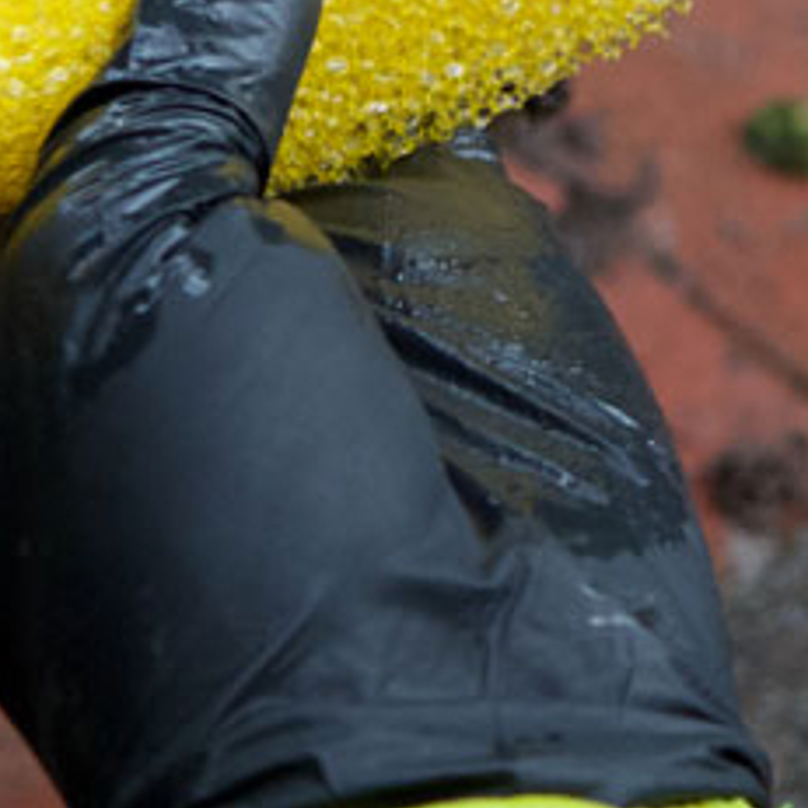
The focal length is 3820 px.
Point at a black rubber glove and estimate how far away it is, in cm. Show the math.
Pixel: (278, 442)
Edges: (68, 117), (519, 788)
Size in pixels = sqrt((519 - 68)**2 + (788 - 117)**2) = 808 px
Actual size ~ 9.8 cm
Distance from the camera = focal length * actual size / size in pixels = 3820 * 9.8 / 808 = 46.3 cm
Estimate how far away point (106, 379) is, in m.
0.46
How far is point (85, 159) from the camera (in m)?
0.47
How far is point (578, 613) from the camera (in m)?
0.46
